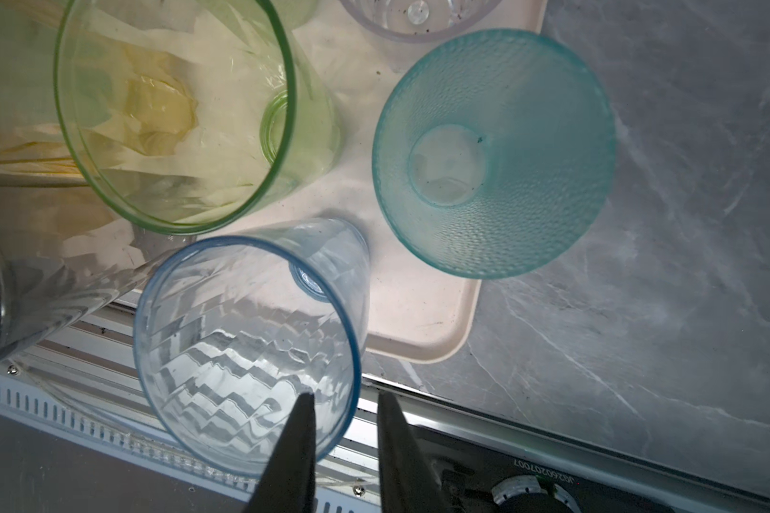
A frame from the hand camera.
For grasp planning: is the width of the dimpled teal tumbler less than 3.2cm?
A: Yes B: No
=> B
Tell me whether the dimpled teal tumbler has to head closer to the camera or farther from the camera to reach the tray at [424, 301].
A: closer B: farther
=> B
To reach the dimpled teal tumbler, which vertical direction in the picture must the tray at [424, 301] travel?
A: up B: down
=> A
